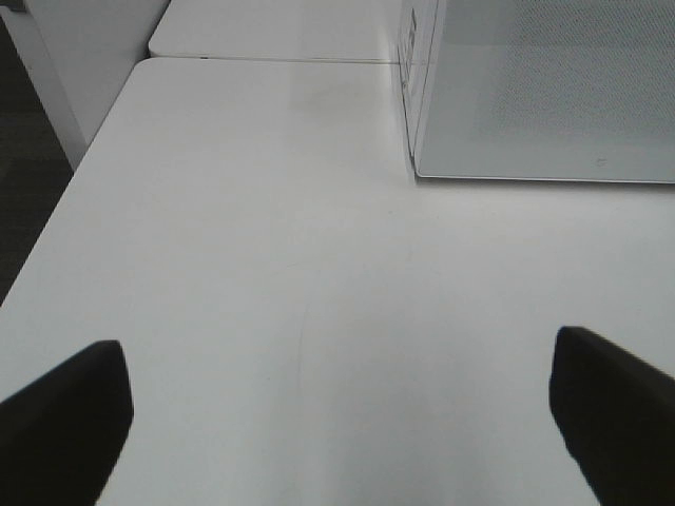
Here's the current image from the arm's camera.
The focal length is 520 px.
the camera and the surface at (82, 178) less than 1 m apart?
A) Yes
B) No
A
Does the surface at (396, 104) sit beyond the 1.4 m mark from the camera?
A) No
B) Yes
A
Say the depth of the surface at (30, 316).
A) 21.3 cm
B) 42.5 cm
B
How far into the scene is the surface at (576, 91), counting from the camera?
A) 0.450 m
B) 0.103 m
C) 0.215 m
A
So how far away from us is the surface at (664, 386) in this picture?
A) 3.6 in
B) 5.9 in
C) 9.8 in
A
